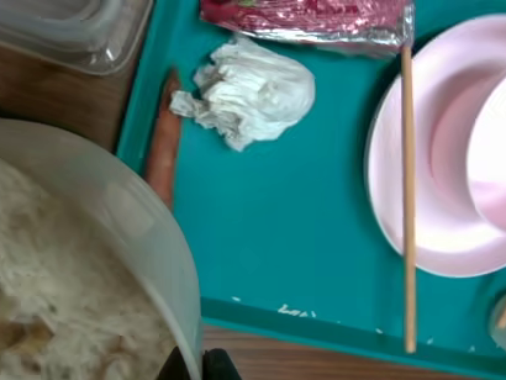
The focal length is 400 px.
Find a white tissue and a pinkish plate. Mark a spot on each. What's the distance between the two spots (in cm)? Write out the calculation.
White tissue: at (254, 84), depth ≈ 23.3 cm
Pinkish plate: at (485, 47), depth ≈ 27.7 cm
Difference across the image ≈ 17.3 cm
Depth difference = 27.7 − 23.3 = 4.4 cm
Straight-line distance = √(difference across the image² + depth difference²) = √(17.3² + 4.4²) = 17.9 cm
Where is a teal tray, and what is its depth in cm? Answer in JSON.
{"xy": [288, 242], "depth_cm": 29.8}
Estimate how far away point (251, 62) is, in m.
0.239
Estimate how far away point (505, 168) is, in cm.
30.9
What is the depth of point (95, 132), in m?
0.260
